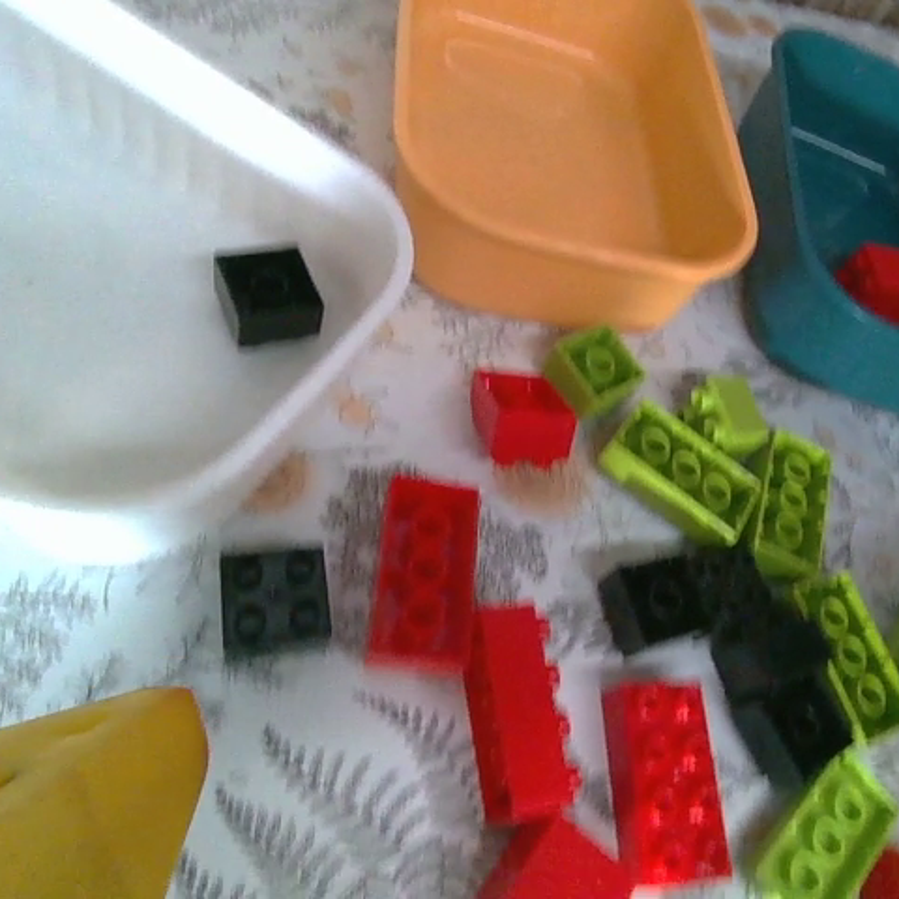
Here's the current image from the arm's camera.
- If this photo were printed on thin paper and viewed through the back against a light, would the black square lego at (268, 294) appear to the right or left of the long lime-green plastic brick at (654, 454)?
- right
- If a spotlight sweeping sideways lit the black square lego at (268, 294) first and then the long lime-green plastic brick at (654, 454), which way was it moving, right or left?
- right
